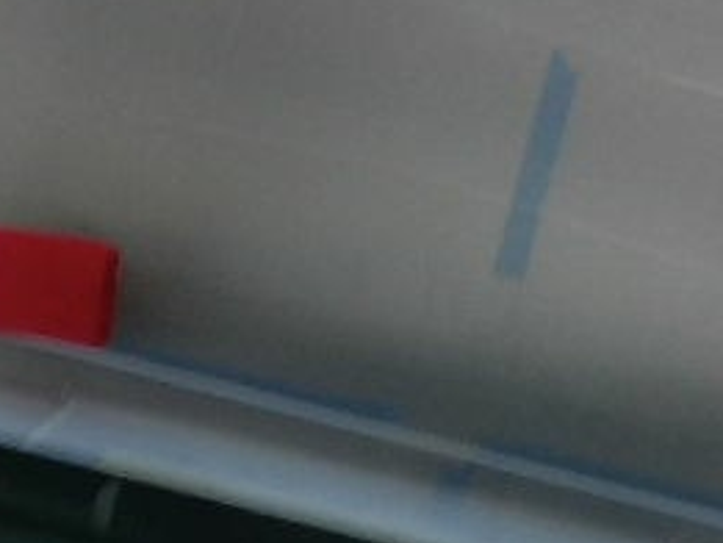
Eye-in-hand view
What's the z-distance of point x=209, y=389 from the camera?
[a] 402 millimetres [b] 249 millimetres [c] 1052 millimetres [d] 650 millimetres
a
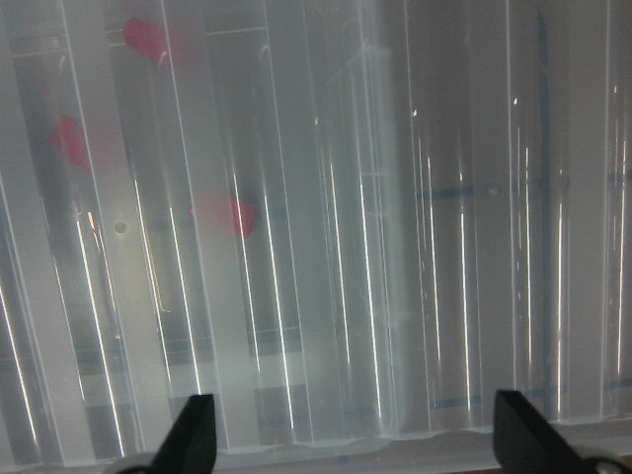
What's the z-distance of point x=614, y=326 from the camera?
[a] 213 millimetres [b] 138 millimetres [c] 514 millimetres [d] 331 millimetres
d
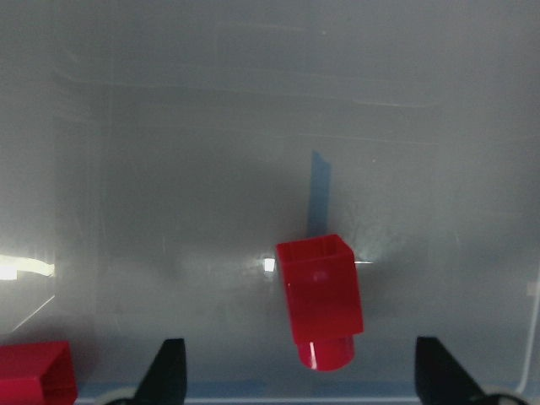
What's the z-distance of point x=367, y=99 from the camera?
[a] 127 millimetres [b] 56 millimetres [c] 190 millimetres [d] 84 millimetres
c
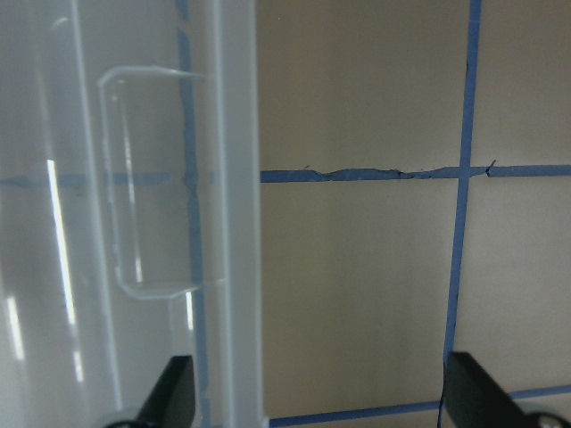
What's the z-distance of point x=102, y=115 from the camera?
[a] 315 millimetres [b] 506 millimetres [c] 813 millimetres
a
